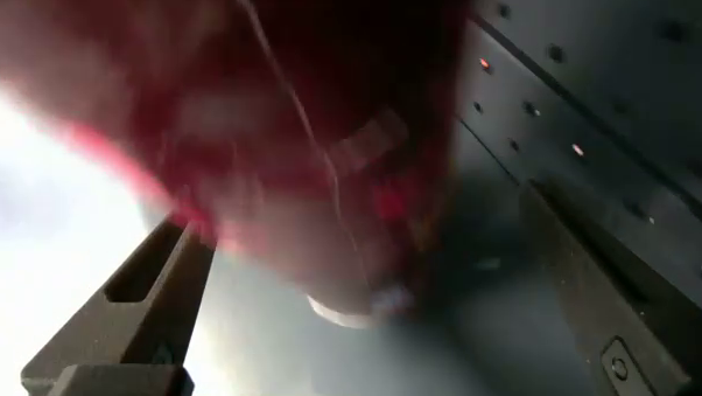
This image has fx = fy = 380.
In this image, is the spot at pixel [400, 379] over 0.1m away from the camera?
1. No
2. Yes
2.
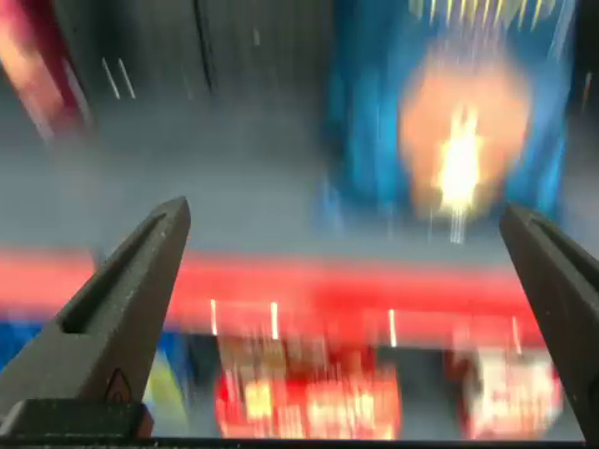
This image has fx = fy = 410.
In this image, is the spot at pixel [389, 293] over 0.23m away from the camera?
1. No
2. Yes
2.
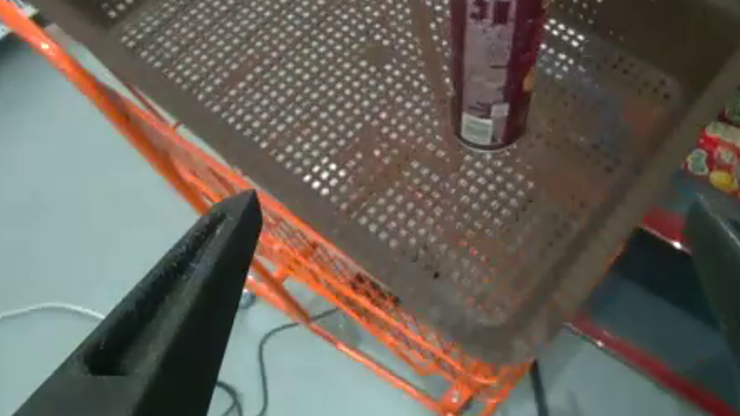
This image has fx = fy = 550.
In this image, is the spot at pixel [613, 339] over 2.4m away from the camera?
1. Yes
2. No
2.
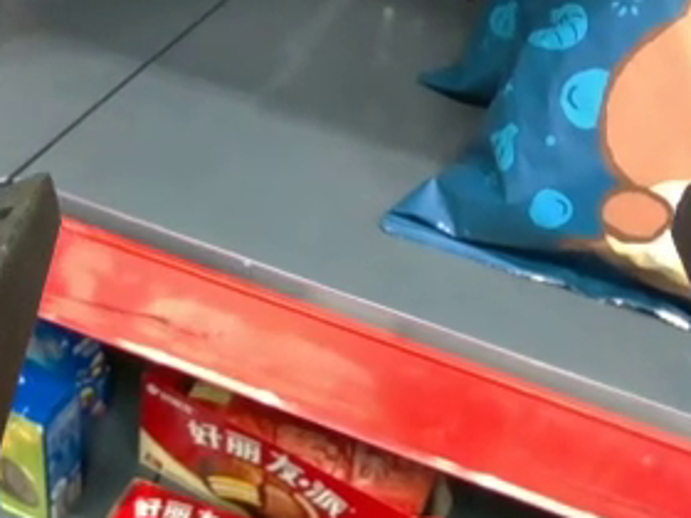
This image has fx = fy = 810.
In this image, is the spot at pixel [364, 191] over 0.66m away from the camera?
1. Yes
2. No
2.
